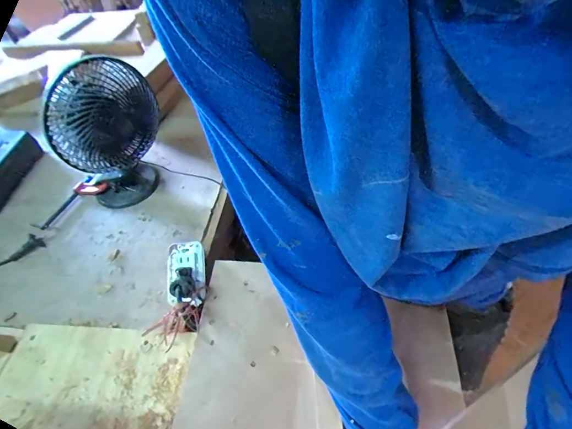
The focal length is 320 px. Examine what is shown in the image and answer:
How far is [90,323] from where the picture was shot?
0.56 m

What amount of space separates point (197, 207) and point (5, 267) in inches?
15.37

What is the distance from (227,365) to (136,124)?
48.4 centimetres

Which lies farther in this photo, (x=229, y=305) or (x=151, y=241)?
(x=151, y=241)

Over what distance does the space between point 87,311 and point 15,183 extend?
0.53m

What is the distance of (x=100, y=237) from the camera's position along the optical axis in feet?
2.21

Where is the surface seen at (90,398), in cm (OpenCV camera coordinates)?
(-29.3, 27.7, 47.8)

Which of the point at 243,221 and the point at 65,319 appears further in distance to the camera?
the point at 65,319

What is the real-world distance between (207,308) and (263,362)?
13.1 centimetres

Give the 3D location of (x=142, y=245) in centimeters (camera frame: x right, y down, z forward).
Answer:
(-29.8, 6.4, 66.2)

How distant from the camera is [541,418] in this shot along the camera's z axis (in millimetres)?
327

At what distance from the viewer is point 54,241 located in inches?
26.75

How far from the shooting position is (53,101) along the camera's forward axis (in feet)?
1.59

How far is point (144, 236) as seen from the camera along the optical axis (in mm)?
674

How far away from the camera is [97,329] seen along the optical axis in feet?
1.80

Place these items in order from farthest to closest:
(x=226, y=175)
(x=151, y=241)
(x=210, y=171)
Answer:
(x=210, y=171), (x=151, y=241), (x=226, y=175)

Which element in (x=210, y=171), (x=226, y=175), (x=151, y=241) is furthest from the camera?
(x=210, y=171)

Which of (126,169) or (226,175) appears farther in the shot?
(126,169)

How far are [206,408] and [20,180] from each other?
82.0 centimetres

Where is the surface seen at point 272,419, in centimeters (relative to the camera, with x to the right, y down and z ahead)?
(-1.8, 28.7, 44.7)

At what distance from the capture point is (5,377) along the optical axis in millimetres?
498

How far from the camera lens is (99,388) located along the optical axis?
1.592ft

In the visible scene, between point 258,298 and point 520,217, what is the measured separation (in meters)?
0.44
